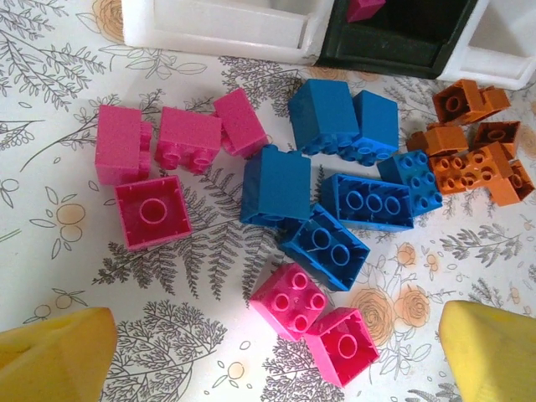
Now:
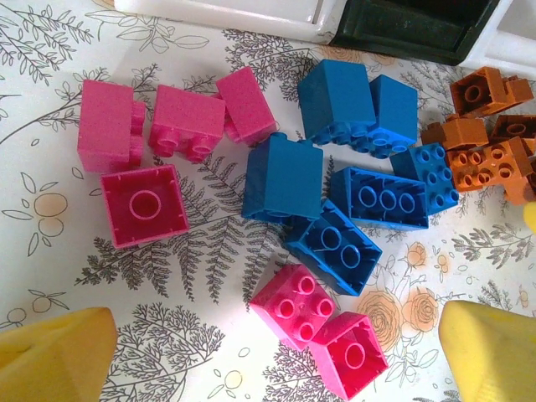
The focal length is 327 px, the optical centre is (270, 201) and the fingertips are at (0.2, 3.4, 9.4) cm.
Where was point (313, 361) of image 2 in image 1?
[310, 354]
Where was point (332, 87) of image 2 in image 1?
[317, 103]
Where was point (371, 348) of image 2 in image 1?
[363, 339]
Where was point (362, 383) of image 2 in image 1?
[355, 371]
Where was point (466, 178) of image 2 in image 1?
[448, 182]
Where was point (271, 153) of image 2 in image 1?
[264, 163]
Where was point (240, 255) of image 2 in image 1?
[239, 256]
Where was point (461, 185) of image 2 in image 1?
[445, 188]
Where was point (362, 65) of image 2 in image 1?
[344, 83]
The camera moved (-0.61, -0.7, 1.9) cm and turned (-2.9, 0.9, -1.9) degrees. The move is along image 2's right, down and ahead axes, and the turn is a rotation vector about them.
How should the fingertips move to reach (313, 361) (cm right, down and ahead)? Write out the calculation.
Same point in image 1: (310, 354)
Lens distortion: small
With the camera's turn undone = (310, 354) rotated by (2.9, -0.9, 1.9) degrees = (299, 335)
Disparity in y = 335 - 361 = -26 px
Pixels from centre = 335 - 201 = 134 px
Depth = (focal length · move down - pixels from centre · move ahead) / disparity = (327 · (-0.7) - 134 · 1.9) / (-26) = (-228.9 - 254.6) / (-26) = -483.5 / (-26) = 18.6 cm
Right of the camera = (x - centre x) · depth / focal length = (313 - 270) · 18.6 / 327 = 2.4 cm
Down from the camera = (y - centre y) · depth / focal length = (361 - 201) · 18.6 / 327 = 9.1 cm
Offset = (right, down, depth) - fingertips = (2.4, 9.1, 18.6) - (0.2, 3.4, 9.4) = (2.2, 5.7, 9.2) cm
Would the fingertips close on that exact spot? no
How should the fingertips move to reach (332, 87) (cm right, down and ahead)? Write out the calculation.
Same point in image 1: (317, 103)
Lens distortion: small
With the camera's turn undone = (317, 103) rotated by (2.9, -0.9, 1.9) degrees = (316, 86)
Disparity in x = 316 - 332 = -16 px
Pixels from centre = 316 - 270 = 46 px
Depth = (focal length · move right - pixels from centre · move ahead) / disparity = (327 · (-0.61) - 46 · 1.9) / (-16) = (-199.47 - 87.4) / (-16) = -286.87 / (-16) = 17.9 cm
Right of the camera = (x - centre x) · depth / focal length = (332 - 270) · 17.9 / 327 = 3.4 cm
Down from the camera = (y - centre y) · depth / focal length = (87 - 201) · 17.9 / 327 = -6.2 cm
Offset = (right, down, depth) - fingertips = (3.4, -6.2, 17.9) - (0.2, 3.4, 9.4) = (3.2, -9.6, 8.5) cm
Would the fingertips close on that exact spot? no
